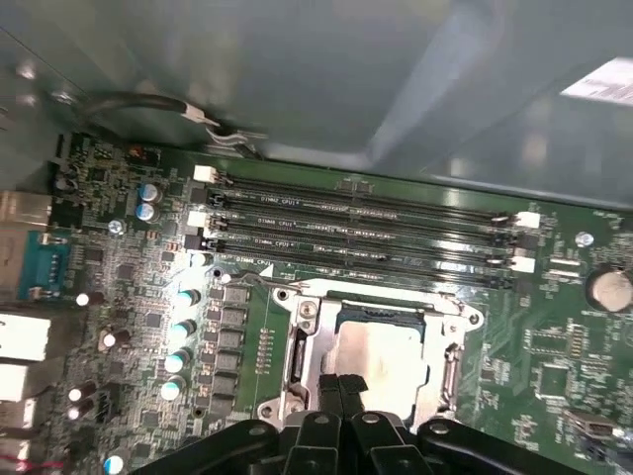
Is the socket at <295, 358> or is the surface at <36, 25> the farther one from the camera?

The socket at <295, 358> is further.

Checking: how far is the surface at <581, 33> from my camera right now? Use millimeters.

It's roughly 70 millimeters from the lens.

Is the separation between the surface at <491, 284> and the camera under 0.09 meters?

no

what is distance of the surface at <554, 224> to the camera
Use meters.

0.196 meters from the camera.

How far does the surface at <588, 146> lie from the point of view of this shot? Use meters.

0.124 meters or so.

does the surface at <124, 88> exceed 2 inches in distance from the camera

yes

